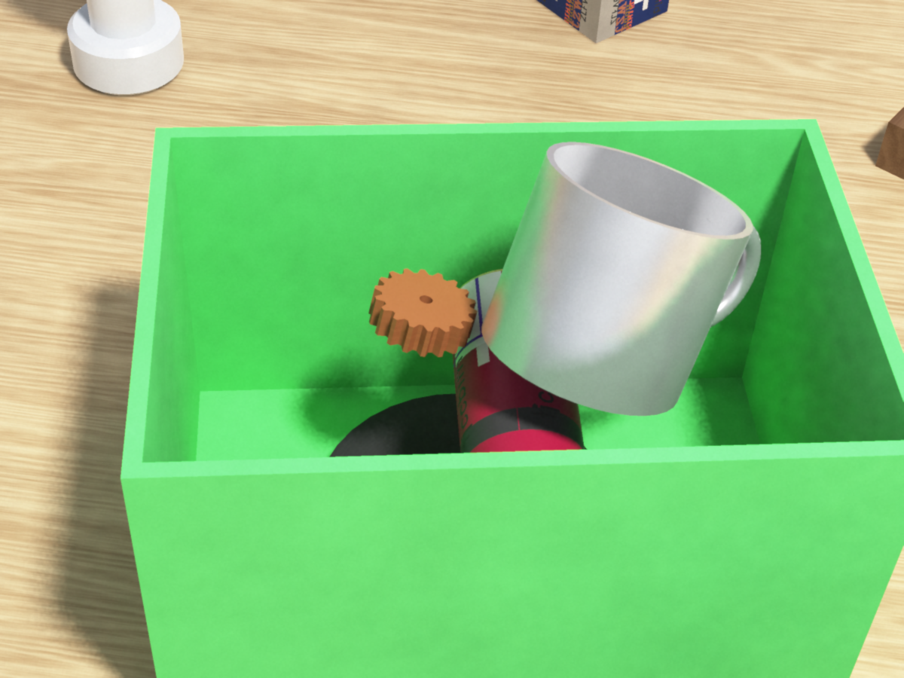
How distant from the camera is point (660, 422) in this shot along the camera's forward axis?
0.81m

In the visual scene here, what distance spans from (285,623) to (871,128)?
55.2cm

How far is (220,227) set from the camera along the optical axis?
72.9 centimetres

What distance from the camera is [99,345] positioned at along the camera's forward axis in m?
0.83

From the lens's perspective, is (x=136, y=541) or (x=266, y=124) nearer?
(x=136, y=541)

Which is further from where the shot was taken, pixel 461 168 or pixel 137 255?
pixel 137 255

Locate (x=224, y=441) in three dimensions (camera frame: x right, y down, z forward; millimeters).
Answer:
(-115, 52, 786)

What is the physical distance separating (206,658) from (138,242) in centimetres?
32.0

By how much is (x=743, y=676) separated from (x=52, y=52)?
60.9 centimetres

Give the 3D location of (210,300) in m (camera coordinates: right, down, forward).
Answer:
(-0.118, -0.019, 0.763)

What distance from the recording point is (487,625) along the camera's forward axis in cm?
63.9

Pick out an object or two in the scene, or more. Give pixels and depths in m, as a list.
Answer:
- gear [422,313]: 0.669 m

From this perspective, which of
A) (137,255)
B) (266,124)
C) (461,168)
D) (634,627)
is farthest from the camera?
(266,124)

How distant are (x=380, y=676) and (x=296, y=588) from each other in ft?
0.24

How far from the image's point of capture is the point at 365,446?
2.520 feet

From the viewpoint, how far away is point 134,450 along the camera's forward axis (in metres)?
0.56

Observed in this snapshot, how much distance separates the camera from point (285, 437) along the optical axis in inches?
31.09

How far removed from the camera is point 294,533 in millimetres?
585
